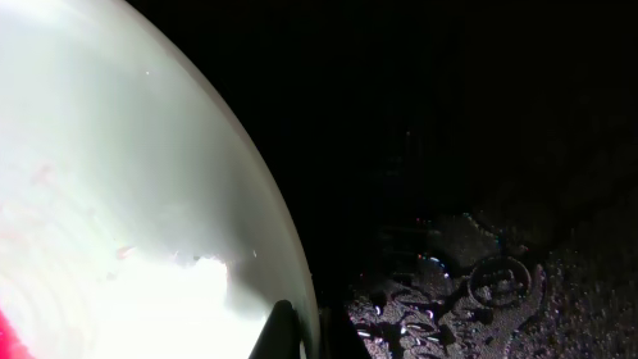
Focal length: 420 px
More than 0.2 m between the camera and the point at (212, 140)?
Nope.
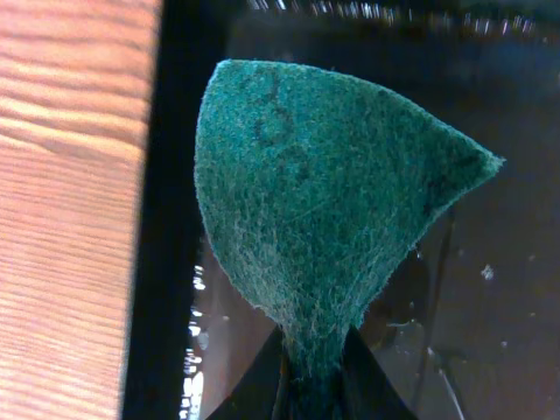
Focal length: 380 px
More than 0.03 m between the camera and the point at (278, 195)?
Yep.
